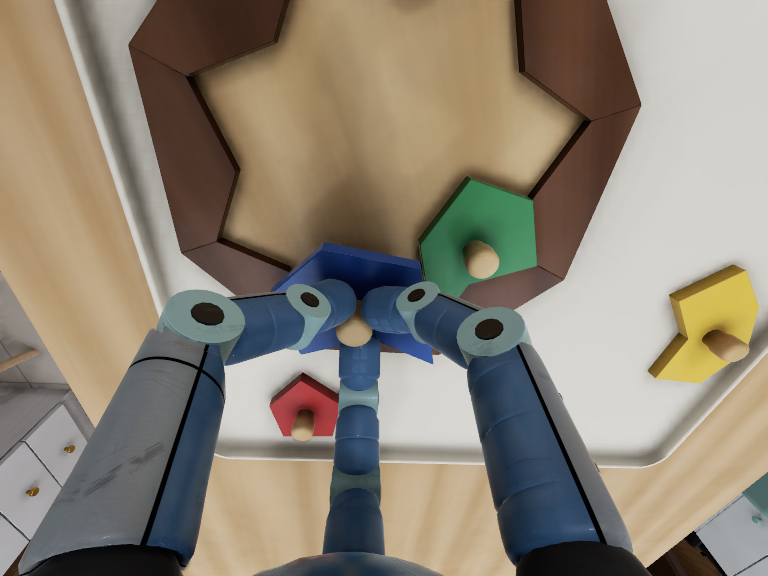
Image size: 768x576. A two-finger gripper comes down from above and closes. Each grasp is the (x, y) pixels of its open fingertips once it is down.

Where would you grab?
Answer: [[443, 274], [510, 230]]

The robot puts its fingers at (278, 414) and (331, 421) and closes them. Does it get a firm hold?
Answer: Yes

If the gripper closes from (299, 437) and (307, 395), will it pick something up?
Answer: Yes

